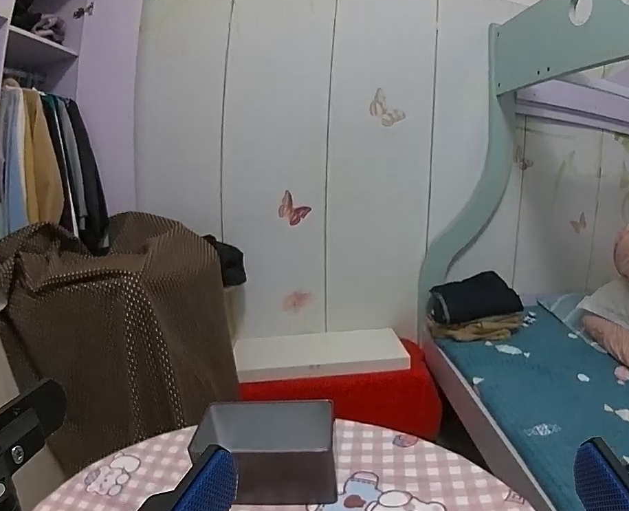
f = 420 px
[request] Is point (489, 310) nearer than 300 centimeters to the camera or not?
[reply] yep
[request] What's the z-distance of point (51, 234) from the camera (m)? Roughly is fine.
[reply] Maybe 1.13 meters.
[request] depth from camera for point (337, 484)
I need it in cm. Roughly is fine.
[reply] Estimated at 40 centimeters.
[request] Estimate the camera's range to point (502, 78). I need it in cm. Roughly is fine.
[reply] Its depth is about 146 centimeters.
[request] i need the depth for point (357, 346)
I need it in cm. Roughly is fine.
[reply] Depth: 157 centimeters.
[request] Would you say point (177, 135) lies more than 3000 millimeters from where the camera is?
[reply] nope
